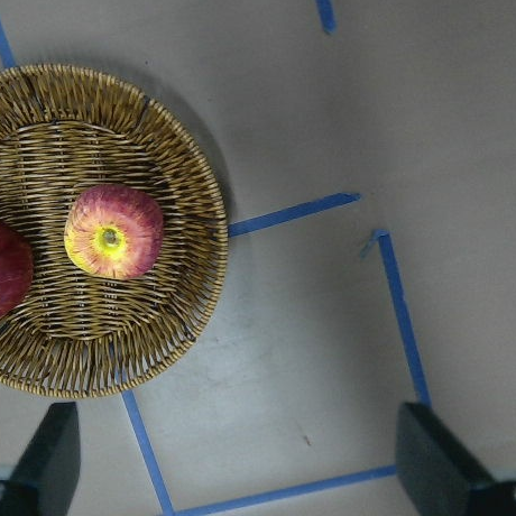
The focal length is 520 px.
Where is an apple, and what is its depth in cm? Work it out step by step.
Pixel: (114, 224)
Endpoints: (66, 221), (160, 240)
Span in the image = √((160 - 66)² + (240 - 221)²) = 96 px
Real span ≈ 6.8 cm
Distance = focal length × real span / span in the image = 520 × 6.8 / 96 = 36.8 cm
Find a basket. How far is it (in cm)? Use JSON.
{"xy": [31, 135], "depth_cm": 41.6}
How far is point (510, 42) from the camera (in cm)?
37.7
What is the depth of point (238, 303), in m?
0.44
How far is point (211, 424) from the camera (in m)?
0.46
